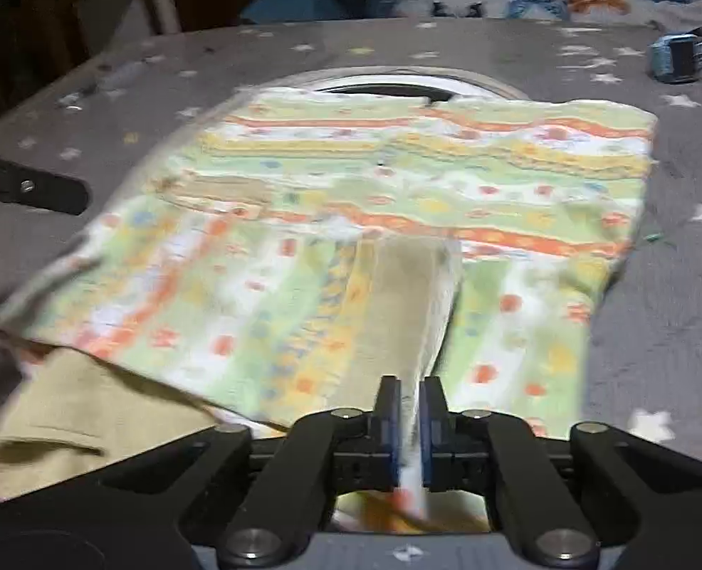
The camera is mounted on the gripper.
The range from the camera to pixel <504, 158> is 12.2 inches.
From the viewpoint of this photo, pixel <540, 254> is 9.4 inches away.
The camera sees pixel <622, 307> at a depth of 8.4 inches.
